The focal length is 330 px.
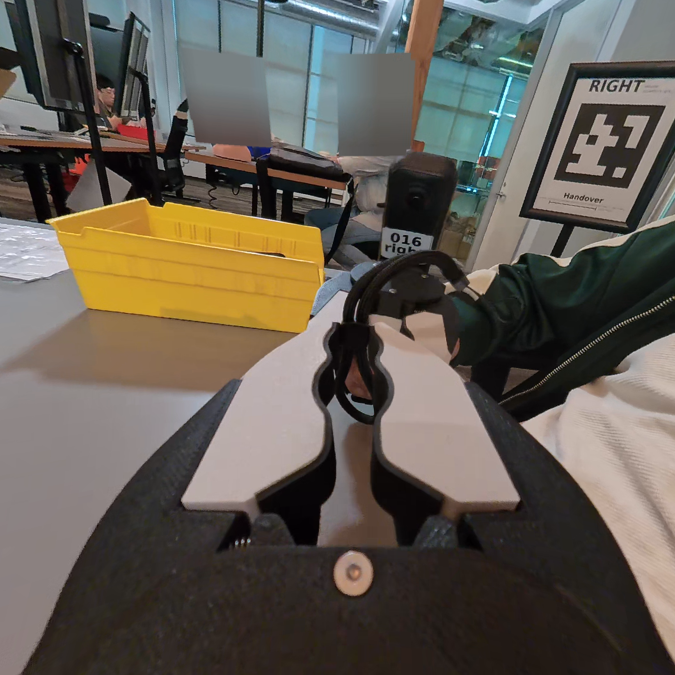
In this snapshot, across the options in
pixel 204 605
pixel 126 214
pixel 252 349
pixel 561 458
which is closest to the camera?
pixel 204 605

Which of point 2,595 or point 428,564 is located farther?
point 2,595

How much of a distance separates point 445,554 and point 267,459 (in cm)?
4.0

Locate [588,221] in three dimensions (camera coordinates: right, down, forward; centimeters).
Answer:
(59.3, -27.3, 75.2)

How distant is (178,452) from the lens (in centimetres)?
7.6

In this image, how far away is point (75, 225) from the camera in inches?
15.90

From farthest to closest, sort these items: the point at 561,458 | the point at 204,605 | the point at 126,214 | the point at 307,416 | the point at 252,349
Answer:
the point at 126,214
the point at 252,349
the point at 561,458
the point at 307,416
the point at 204,605

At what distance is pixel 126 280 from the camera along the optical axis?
40.1 cm

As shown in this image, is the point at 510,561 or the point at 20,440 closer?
the point at 510,561

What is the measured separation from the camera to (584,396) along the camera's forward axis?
0.29 metres

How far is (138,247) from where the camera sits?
0.38 metres

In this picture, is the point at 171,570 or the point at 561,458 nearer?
the point at 171,570

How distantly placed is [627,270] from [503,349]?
0.15m

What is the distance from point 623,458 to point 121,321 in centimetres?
50.2

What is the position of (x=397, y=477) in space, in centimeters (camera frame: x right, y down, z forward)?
(1.3, 2.9, 6.7)

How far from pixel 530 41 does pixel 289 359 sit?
5.32 meters

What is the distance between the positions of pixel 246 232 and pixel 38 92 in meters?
0.88

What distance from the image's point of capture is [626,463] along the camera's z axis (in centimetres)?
20.7

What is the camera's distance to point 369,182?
6.398 ft

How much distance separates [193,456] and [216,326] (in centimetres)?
38.2

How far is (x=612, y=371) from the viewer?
317 mm

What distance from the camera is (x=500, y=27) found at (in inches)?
151.40

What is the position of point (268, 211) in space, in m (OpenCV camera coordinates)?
(-0.341, -0.632, 1.713)
